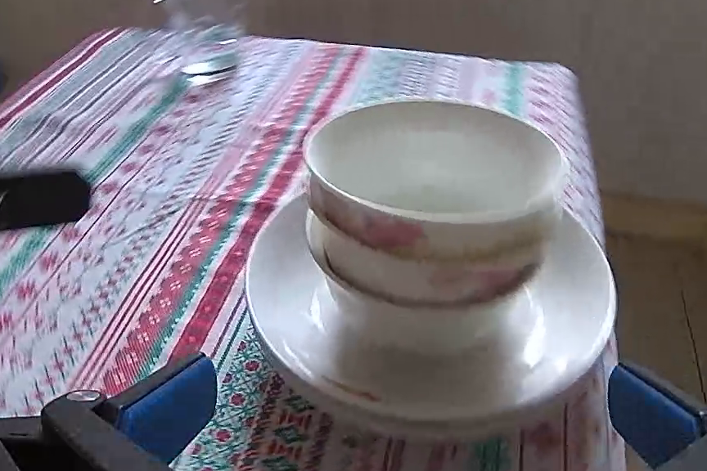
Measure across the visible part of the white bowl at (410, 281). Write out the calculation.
True span ≈ 8.6 cm
Edges: (322, 251), (523, 285)
Apparent span = √((523 − 322)² + (285 − 251)²) = 204 px
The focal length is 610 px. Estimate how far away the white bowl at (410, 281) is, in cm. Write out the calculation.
Depth = focal length × true span / apparent span = 610 × 8.6 / 204 = 25.7 cm
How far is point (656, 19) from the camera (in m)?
1.010
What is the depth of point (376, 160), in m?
0.286
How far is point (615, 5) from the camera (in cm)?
101.0
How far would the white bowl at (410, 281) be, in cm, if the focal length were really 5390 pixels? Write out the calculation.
Depth = focal length × true span / apparent span = 5390 × 8.6 / 204 = 227.2 cm
